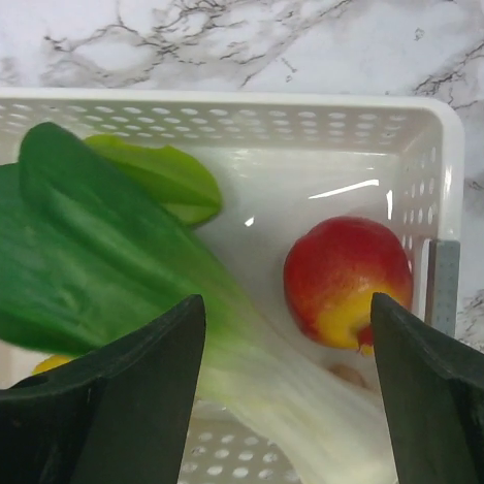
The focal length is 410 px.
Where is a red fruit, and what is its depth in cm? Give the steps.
Pixel: (349, 258)
Edge pixels: (303, 331), (391, 231)
Span in pixels = sqrt((391 - 303)^2 + (331 - 231)^2) = 133 px
Real span ≈ 7.1 cm
Distance = focal length * real span / span in pixels = 410 * 7.1 / 133 = 21.9 cm
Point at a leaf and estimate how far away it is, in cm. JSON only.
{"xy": [178, 181], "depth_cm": 23.1}
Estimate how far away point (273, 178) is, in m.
0.273
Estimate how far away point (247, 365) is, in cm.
18.5
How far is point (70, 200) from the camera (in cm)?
17.6
